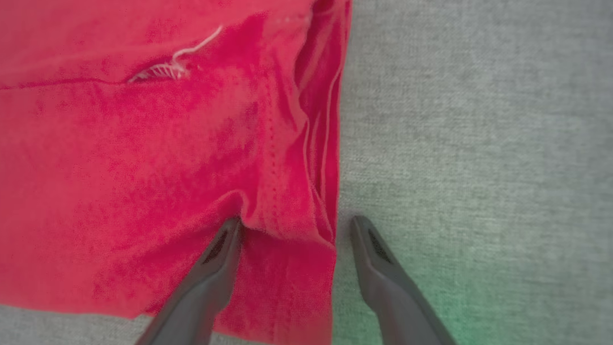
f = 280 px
Looking at the spot at (203, 269) and the spot at (386, 10), what sits nearer the lens is the spot at (203, 269).
As far as I can tell, the spot at (552, 315) is 87 mm from the camera.
The estimated depth of the spot at (390, 42) from the camera is 102 mm.
The Euclidean distance from the spot at (526, 299) to the spot at (358, 15) measures 112 mm.
Along the camera's viewing axis, the spot at (526, 299) is 89 mm out.
Going straight from the spot at (341, 185) to the spot at (390, 42) covers 55 mm.
In the real scene, the spot at (203, 269) and the spot at (552, 315) are separated by 108 mm, point to point.
